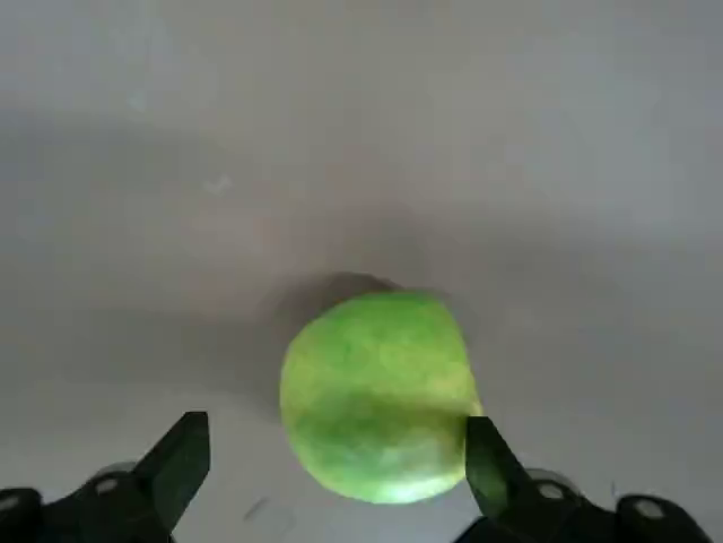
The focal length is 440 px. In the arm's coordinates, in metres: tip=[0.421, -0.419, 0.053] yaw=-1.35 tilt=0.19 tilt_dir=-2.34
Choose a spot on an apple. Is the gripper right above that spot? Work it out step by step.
Apple: pixel (380, 394)
Spot straight below the gripper: (340, 420)
Gap right in the picture ~ 0.013 m
Gap up in the picture ~ 0.020 m
Picture right, in the arm's axes = (cos(yaw), sin(yaw)) = (cos(-1.35), sin(-1.35)) = (0.219, -0.976)
Picture up, in the arm's axes = (-sin(yaw), cos(yaw)) = (0.976, 0.219)
Move = gap right * picture right + gap up * picture up = 0.013 * (0.219, -0.976) + 0.020 * (0.976, 0.219) = (0.022, -0.008) m
New position = tip + move = (0.421, -0.419) + (0.022, -0.008) = (0.443, -0.427) m
Length of the move = sqrt(0.022**2 + (-0.008)**2) = 0.023 m
Lined up (within 0.02 m)? 0.023 >= 0.02, so no
